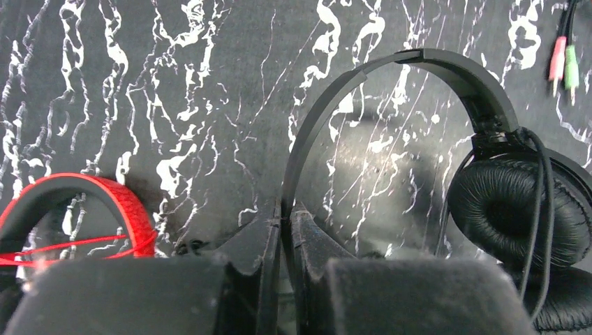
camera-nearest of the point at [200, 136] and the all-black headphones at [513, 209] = the all-black headphones at [513, 209]
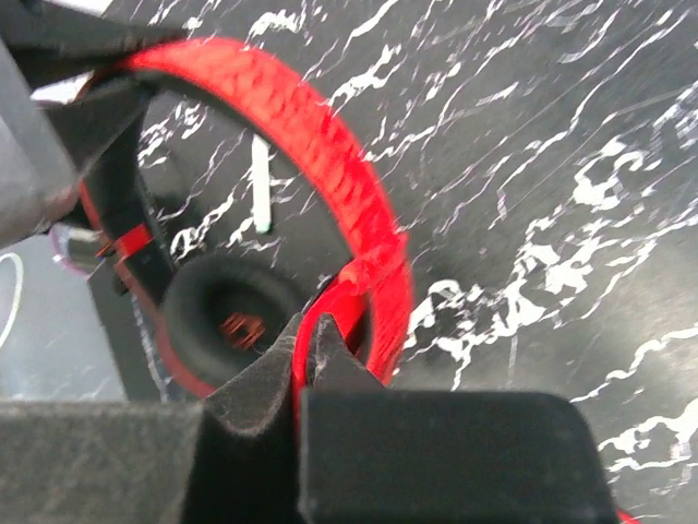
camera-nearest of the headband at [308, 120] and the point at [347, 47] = the headband at [308, 120]
